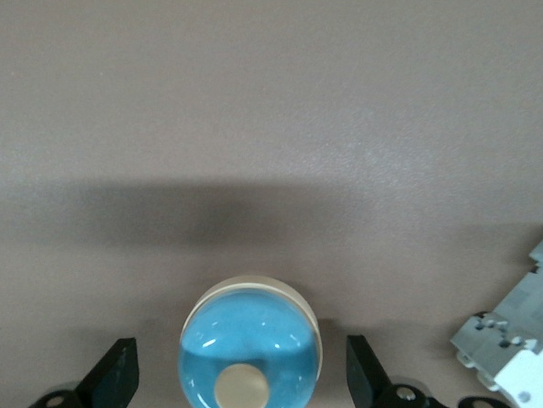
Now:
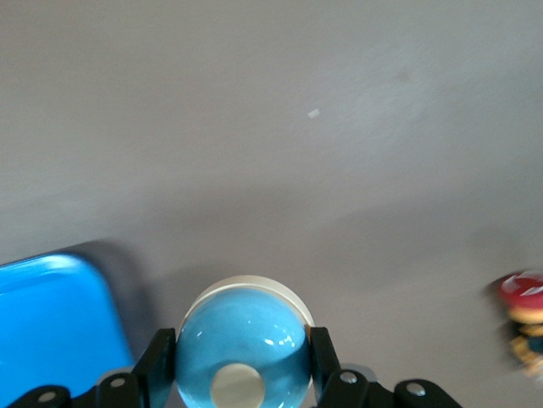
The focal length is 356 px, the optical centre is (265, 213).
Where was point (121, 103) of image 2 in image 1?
out of view
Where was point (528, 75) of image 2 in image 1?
[109, 186]
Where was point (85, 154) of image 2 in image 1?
out of view
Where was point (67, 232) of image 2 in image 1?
out of view
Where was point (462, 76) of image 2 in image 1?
[15, 153]
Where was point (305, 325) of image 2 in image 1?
moved
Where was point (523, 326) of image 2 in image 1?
out of view
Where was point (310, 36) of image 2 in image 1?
out of view
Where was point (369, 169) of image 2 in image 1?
out of view
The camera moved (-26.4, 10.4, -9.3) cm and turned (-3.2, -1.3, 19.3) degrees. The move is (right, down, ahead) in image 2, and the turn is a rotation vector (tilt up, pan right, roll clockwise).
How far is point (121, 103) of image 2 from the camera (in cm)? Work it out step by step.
In image 1: out of view, so can't triangulate
Depth by eye ≈ 27.0 cm
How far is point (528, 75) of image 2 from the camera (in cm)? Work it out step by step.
In image 1: (109, 186)
Lens distortion: small
Corrected for the turn = (109, 186) rotated by (3.2, 1.3, -19.3) degrees = (115, 218)
Shift in x = 115 - 528 = -413 px
Pixels from centre = 115 - 265 = -150 px
Depth = (focal length · move right - pixels from centre · move ahead) / shift = (356 · (-26.4) - (-150) · (-9.3)) / (-413) = (-9398.4 - 1395) / (-413) = -10793.4 / (-413) = 26.1 cm
